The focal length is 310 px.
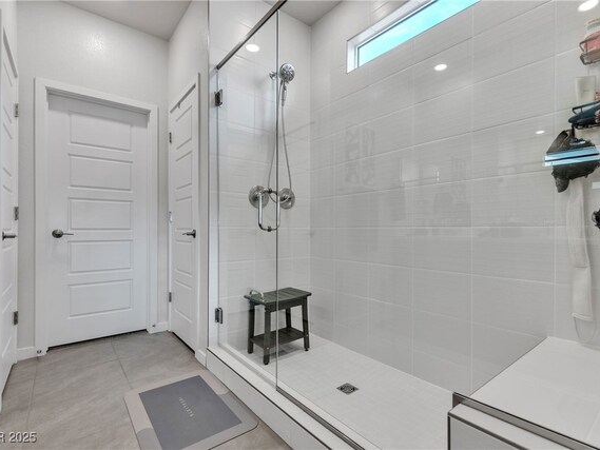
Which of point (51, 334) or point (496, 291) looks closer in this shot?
point (496, 291)

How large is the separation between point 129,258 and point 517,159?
9.81 feet

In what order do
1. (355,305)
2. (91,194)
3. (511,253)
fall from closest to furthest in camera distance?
(511,253)
(355,305)
(91,194)

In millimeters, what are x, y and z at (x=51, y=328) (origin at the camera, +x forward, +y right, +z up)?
(2482, -1923, -802)

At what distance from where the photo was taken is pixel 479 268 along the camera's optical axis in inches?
59.6

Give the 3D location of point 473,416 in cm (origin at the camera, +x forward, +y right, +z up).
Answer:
(71, 41, -46)

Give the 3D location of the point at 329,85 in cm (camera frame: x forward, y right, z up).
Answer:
(234, 23, 106)

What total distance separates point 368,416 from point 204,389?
100 centimetres

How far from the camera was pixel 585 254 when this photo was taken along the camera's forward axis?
1.14 meters

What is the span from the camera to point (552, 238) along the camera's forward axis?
4.13ft

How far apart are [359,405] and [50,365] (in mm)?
2136

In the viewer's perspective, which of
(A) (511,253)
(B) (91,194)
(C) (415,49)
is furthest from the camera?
(B) (91,194)

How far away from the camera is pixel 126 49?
2814 mm

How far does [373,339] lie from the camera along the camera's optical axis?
6.61 feet

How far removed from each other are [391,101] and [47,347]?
3.08 metres

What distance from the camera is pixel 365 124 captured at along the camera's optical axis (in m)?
2.11

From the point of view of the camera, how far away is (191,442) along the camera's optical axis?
1393 mm

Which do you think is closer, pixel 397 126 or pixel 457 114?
pixel 457 114

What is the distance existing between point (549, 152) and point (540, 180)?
0.12 m

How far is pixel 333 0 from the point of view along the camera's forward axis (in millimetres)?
2284

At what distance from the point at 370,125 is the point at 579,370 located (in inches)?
65.4

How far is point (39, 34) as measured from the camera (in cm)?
246

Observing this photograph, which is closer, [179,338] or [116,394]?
[116,394]
